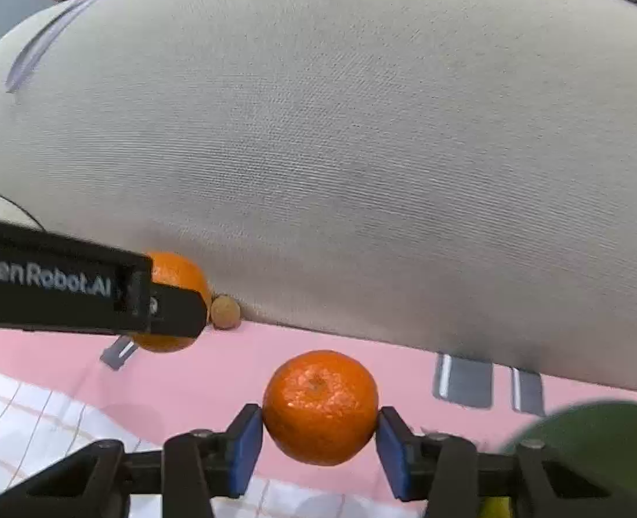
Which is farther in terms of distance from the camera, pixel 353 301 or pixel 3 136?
pixel 3 136

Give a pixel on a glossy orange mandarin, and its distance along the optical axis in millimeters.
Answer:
(320,407), 118 millimeters

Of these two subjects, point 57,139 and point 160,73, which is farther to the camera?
point 57,139

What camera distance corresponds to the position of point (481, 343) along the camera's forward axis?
0.301 meters

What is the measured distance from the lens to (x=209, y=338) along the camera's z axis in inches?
13.25

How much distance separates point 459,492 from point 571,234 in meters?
0.243

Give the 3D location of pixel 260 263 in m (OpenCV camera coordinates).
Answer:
(-0.044, 0.003, 0.334)

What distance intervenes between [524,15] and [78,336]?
1.356ft

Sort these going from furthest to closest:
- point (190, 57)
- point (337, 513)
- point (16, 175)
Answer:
point (16, 175), point (190, 57), point (337, 513)

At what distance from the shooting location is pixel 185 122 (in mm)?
316

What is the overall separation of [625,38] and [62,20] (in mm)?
489

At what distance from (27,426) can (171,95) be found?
274mm

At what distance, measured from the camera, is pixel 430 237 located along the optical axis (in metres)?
0.287

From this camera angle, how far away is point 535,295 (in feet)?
0.901

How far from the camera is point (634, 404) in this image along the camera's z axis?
0.177 meters

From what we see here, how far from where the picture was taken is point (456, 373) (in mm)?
296

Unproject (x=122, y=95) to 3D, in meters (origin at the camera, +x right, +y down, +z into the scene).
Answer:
(-0.166, -0.143, 0.327)

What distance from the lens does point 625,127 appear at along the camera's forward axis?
22.4 centimetres
